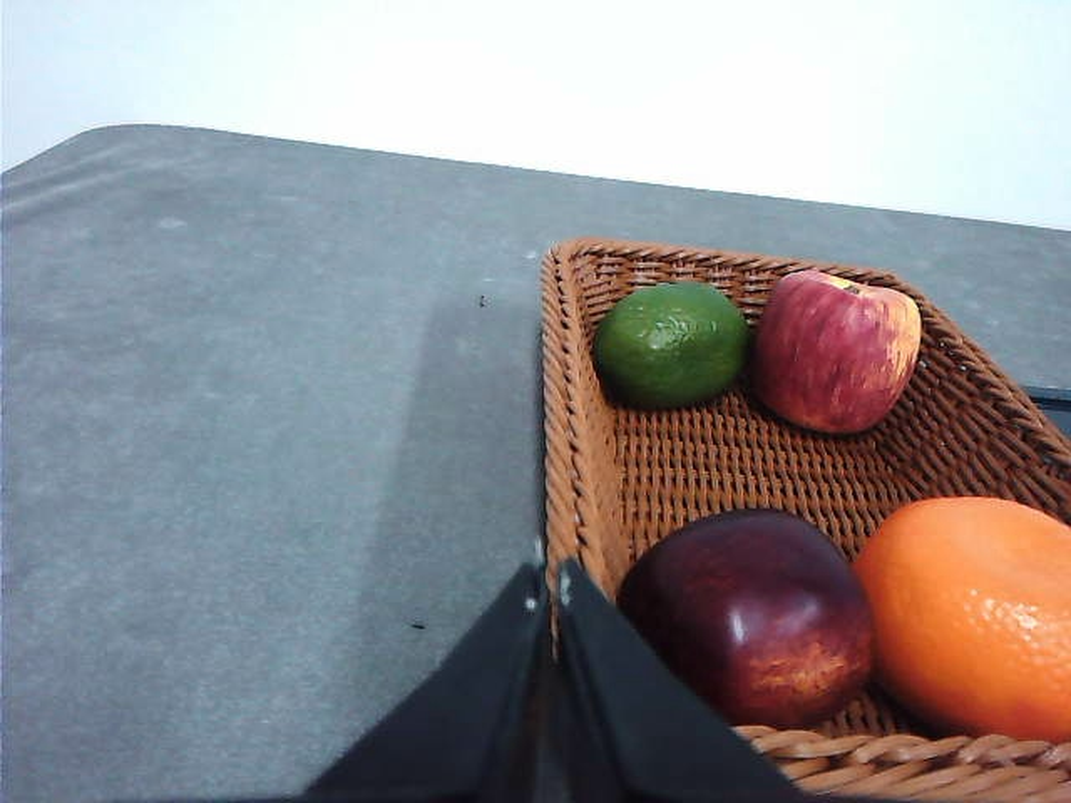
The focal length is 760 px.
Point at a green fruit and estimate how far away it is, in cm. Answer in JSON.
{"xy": [670, 343], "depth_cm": 33.3}
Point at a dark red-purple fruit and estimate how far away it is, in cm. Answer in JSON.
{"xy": [748, 611], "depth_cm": 19.0}
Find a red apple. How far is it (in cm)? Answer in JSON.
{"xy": [835, 350], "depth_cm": 32.5}
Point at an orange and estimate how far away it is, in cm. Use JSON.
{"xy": [971, 618], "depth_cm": 20.3}
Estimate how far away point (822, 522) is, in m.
0.311
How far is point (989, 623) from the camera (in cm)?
20.1
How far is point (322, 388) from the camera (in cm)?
36.7
